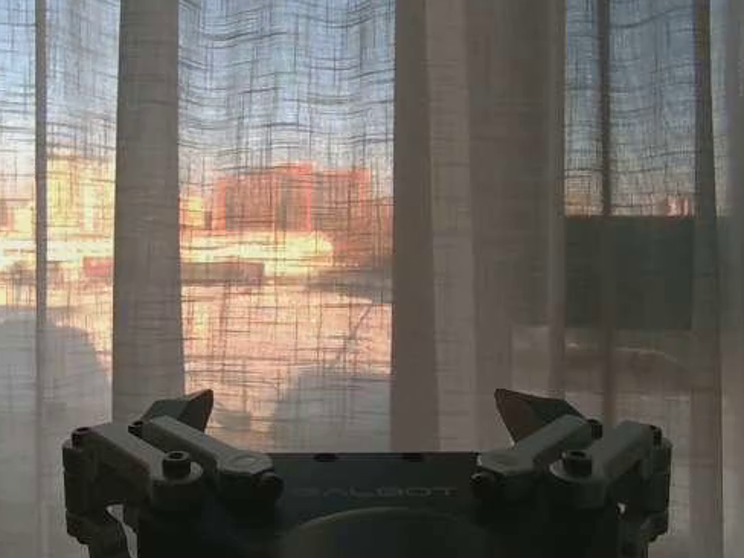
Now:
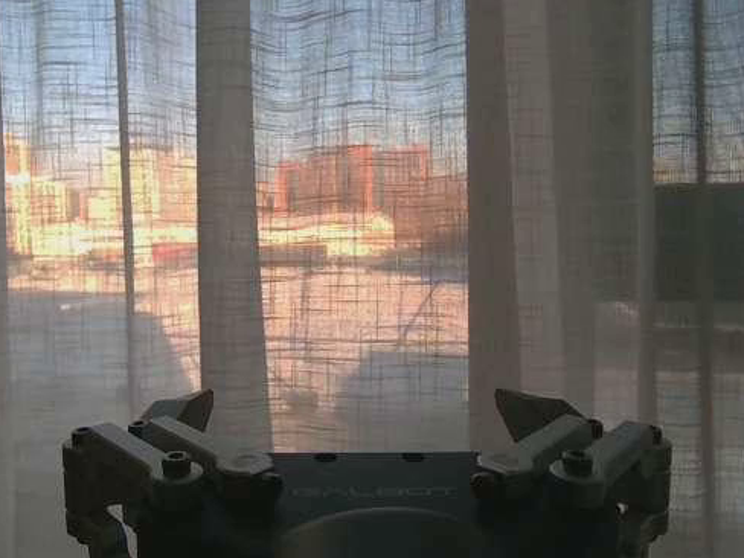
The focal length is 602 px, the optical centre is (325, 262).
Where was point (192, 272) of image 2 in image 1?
[108, 289]
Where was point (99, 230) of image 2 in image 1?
[10, 243]
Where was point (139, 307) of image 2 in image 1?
[50, 324]
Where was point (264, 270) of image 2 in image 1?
[183, 289]
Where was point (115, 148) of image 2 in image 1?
[30, 158]
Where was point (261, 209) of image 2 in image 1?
[182, 227]
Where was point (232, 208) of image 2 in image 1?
[152, 224]
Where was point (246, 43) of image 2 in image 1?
[171, 58]
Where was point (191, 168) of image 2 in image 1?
[110, 182]
